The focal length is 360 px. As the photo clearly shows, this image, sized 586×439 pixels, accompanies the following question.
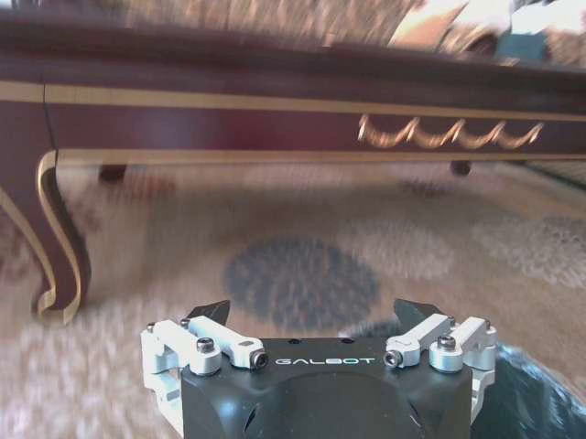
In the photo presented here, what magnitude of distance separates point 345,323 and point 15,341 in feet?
1.97

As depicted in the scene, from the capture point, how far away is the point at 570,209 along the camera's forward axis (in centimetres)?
148.8

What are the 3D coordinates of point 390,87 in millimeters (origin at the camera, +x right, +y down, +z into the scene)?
(172, -246, 644)

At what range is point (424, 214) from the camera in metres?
1.28

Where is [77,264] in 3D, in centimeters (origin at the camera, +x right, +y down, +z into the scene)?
(-38.3, 7.1, 63.2)

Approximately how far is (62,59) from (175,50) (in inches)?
5.76

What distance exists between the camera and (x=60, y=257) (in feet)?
2.01

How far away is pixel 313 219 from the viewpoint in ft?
3.79

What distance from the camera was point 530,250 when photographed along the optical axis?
44.14 inches

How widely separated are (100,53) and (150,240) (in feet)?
1.84

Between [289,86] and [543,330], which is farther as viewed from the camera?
[543,330]

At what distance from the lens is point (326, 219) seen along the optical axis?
1171mm

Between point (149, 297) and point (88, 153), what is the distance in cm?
33.5

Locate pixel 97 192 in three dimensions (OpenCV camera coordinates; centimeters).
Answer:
(-65.1, -10.6, 118.5)

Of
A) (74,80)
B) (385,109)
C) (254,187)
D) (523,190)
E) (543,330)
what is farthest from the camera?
(523,190)

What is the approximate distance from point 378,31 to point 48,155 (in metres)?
2.26

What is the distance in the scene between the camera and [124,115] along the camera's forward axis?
1.756 feet

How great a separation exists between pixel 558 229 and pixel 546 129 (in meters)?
0.64

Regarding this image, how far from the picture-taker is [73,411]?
0.52 m

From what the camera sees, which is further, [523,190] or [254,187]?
[523,190]

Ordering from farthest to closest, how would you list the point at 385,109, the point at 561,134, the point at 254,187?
the point at 254,187 > the point at 561,134 > the point at 385,109

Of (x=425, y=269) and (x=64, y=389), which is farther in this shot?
(x=425, y=269)

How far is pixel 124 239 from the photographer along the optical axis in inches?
37.34
